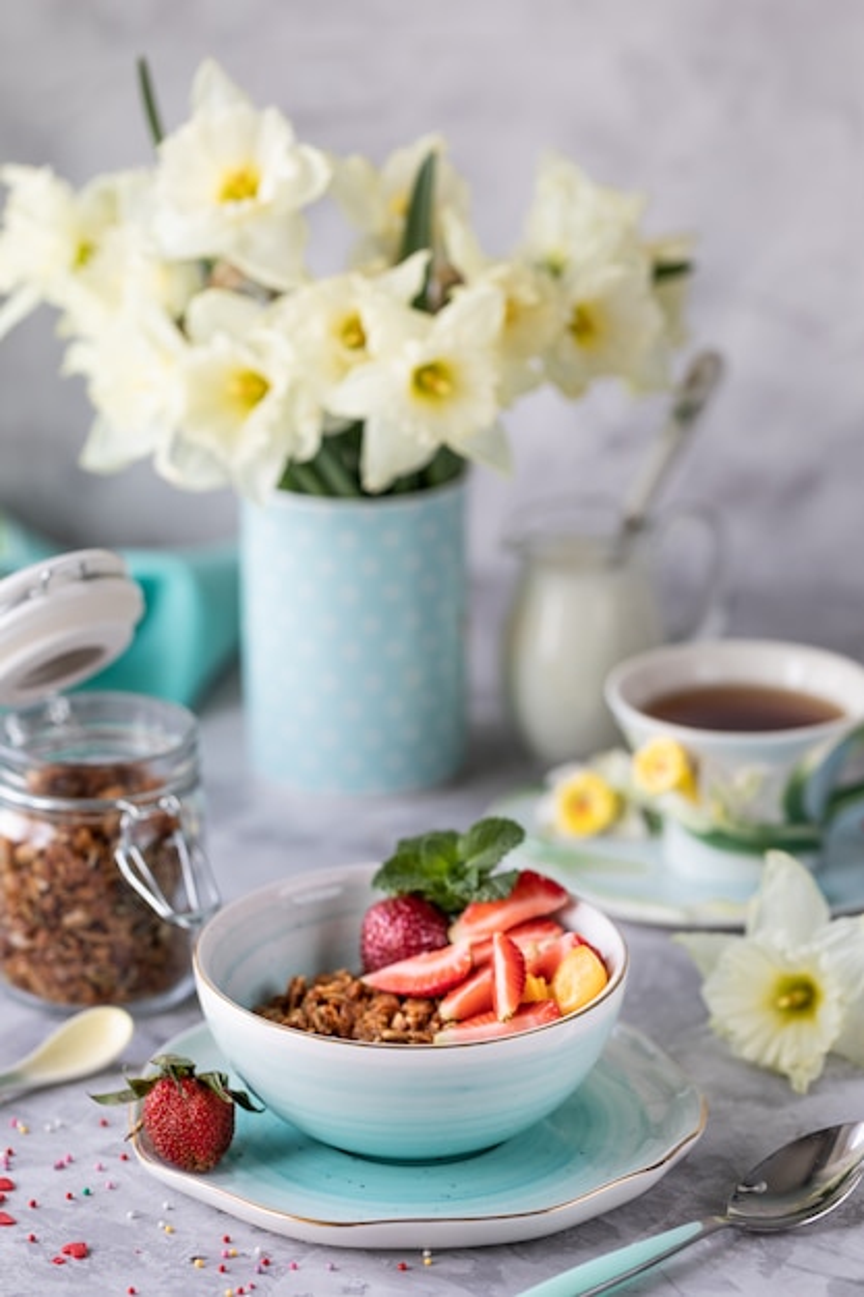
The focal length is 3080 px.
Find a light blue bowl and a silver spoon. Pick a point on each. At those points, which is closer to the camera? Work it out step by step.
Light blue bowl: at (382, 1074), depth ≈ 97.3 cm
Silver spoon: at (672, 436), depth ≈ 134.5 cm
Comparison: 97.3 < 134.5
Closer: light blue bowl
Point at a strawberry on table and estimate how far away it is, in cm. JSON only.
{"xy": [185, 1111], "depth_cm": 100.5}
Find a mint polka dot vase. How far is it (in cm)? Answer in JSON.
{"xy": [357, 641], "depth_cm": 130.9}
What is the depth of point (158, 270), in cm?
123.8
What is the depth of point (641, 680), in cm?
126.9
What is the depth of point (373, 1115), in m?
0.985
